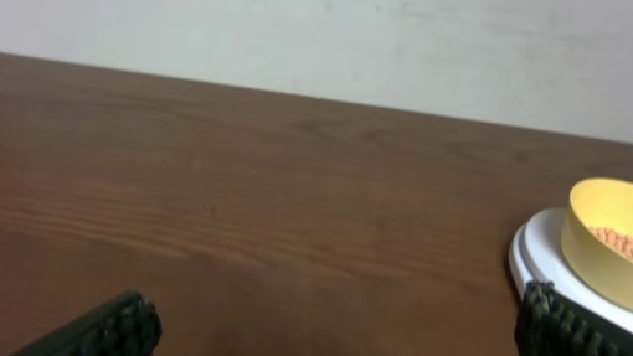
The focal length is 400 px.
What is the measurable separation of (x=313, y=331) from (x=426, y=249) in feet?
0.441

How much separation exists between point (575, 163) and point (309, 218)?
0.398m

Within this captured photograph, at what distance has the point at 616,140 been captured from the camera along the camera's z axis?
60.6 cm

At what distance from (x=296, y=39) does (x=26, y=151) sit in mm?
343

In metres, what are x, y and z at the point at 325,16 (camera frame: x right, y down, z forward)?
(0.013, -0.218, 0.541)

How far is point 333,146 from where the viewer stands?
491 mm

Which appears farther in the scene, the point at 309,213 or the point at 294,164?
the point at 294,164

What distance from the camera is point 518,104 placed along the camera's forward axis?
23.10 inches

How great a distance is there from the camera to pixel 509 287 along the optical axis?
327mm

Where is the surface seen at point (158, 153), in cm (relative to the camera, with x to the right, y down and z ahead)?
(-16.7, -2.6, 43.7)

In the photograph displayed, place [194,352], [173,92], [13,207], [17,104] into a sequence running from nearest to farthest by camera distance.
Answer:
[194,352]
[13,207]
[17,104]
[173,92]

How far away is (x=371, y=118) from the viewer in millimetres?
572

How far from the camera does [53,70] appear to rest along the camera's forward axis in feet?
1.910

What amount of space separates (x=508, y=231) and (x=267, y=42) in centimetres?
39.8

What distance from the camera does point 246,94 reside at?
0.588m

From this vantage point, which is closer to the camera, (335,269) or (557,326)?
(557,326)

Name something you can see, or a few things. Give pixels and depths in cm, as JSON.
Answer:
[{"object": "wall", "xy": [437, 22], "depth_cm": 53.1}]

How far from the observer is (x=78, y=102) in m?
0.513
